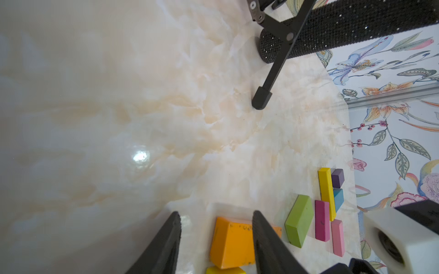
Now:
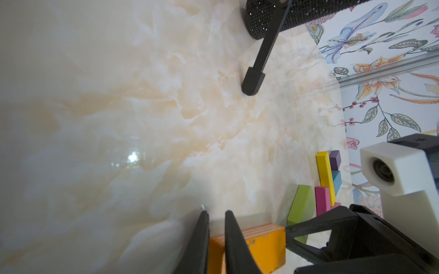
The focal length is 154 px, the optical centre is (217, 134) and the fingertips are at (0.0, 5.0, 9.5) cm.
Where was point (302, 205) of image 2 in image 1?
[300, 213]
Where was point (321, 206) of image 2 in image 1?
[319, 218]
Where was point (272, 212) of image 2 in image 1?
[271, 213]
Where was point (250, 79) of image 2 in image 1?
[259, 96]
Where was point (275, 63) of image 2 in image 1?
[282, 82]
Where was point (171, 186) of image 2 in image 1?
[193, 172]
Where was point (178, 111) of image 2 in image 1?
[202, 117]
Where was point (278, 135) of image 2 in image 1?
[281, 146]
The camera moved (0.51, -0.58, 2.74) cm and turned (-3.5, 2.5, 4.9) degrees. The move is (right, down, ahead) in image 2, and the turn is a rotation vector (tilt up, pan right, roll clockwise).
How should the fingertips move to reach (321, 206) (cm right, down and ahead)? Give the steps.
Match in image 1: (319, 218)
Lens distortion: small
Without the rotation = (319, 218) rotated by (3.5, -2.5, -4.9) degrees = (313, 196)
Parallax in y = 196 - 206 = -10 px
Pixels from centre = 196 - 134 = 62 px
Depth = (focal length * move down - pixels from centre * move ahead) / parallax = (154 * (-0.58) - 62 * 2.74) / (-10) = (-89.32 - 169.88) / (-10) = -259.2 / (-10) = 25.9 cm
Right of the camera: about 17.5 cm
Down from the camera: about 11.4 cm
From the fingertips = (right, down, depth) - fingertips = (17.5, 11.4, 25.9) - (0.0, 5.0, 9.5) = (17.5, 6.4, 16.4) cm
Between the fingers? no
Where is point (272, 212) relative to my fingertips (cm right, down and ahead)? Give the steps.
Match in image 1: (271, 213)
Lens distortion: small
Without the rotation = (271, 213) rotated by (3.5, -2.5, -4.9) degrees = (268, 196)
Parallax in y = 196 - 212 = -16 px
Pixels from centre = 196 - 134 = 62 px
Depth = (focal length * move down - pixels from centre * move ahead) / parallax = (154 * (-0.58) - 62 * 2.74) / (-16) = (-89.32 - 169.88) / (-16) = -259.2 / (-16) = 16.2 cm
Right of the camera: about 5.8 cm
Down from the camera: about 7.8 cm
From the fingertips = (right, down, depth) - fingertips = (5.8, 7.8, 16.2) - (0.0, 5.0, 9.5) = (5.8, 2.8, 6.7) cm
Between the fingers? no
